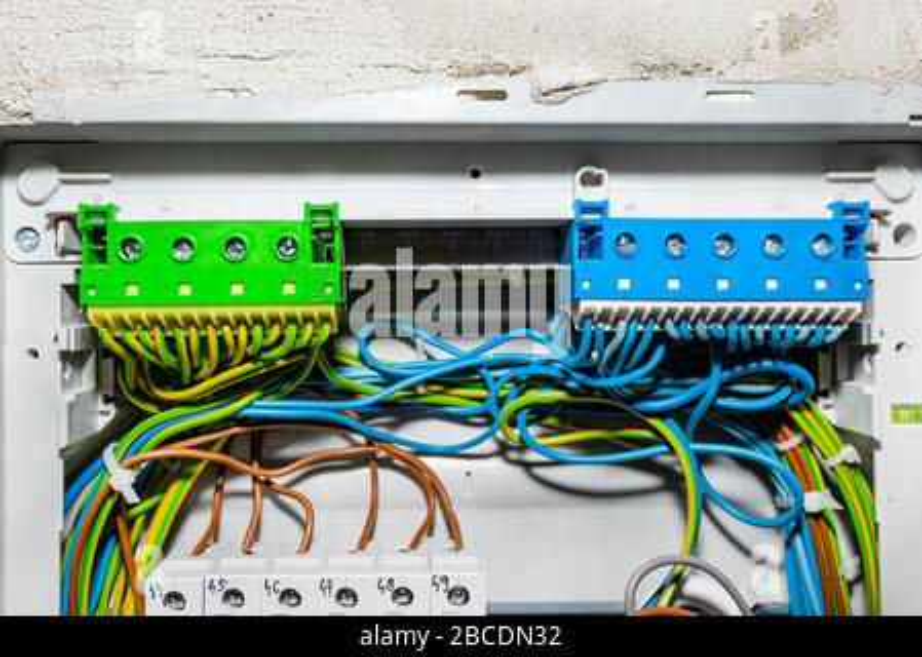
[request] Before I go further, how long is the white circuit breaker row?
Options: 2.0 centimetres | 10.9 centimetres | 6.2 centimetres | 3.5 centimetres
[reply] 10.9 centimetres
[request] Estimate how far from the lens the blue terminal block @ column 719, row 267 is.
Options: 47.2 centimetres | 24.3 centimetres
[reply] 24.3 centimetres
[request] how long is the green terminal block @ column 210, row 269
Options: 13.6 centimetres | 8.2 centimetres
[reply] 8.2 centimetres
